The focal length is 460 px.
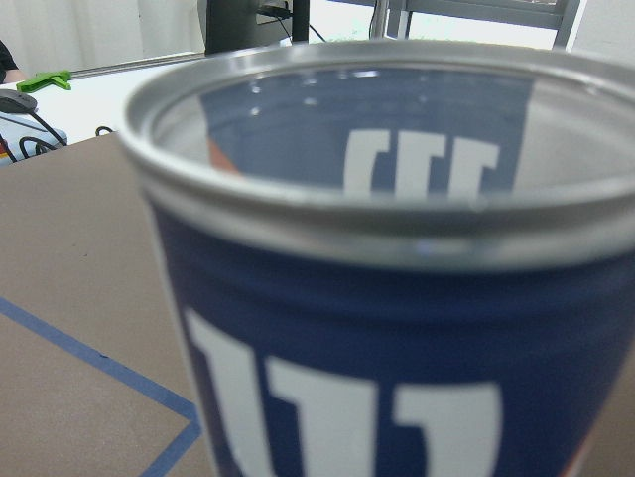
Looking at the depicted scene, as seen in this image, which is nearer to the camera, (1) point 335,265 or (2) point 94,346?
(1) point 335,265

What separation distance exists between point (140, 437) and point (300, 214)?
200 mm

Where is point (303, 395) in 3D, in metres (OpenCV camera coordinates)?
(-0.004, 0.043, 0.130)

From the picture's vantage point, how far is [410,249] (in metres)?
0.114

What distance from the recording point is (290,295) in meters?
0.118

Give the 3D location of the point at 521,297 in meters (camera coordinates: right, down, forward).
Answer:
(0.056, 0.016, 0.128)

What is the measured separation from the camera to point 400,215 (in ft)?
0.376

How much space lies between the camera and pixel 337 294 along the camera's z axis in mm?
116

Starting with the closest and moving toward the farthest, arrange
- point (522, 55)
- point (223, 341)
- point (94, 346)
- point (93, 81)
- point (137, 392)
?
1. point (223, 341)
2. point (522, 55)
3. point (137, 392)
4. point (94, 346)
5. point (93, 81)

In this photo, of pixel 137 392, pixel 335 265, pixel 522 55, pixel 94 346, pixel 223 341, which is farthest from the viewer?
pixel 94 346

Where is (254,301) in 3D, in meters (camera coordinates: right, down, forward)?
(-0.017, 0.016, 0.123)

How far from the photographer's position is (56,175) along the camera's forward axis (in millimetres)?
503

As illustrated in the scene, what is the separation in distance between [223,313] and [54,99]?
3.730 ft

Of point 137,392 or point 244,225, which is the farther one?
point 137,392

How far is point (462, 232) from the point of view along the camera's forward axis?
0.394ft

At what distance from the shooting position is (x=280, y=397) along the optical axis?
13.3 cm

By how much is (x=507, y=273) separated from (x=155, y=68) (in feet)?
4.834

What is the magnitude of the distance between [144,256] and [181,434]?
181 mm

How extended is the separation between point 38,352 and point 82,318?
0.119ft

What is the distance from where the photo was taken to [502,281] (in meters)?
0.124

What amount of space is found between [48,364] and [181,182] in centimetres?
22.9

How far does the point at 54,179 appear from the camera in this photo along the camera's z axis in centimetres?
49.4

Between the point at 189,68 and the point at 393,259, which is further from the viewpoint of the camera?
the point at 189,68
